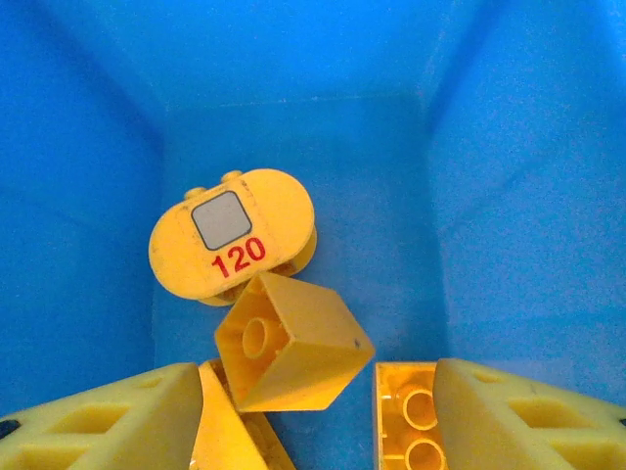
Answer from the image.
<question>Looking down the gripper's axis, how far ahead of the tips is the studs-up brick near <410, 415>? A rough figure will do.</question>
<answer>2 centimetres</answer>
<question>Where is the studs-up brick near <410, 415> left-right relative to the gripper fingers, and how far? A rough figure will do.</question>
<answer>Right by 3 centimetres</answer>
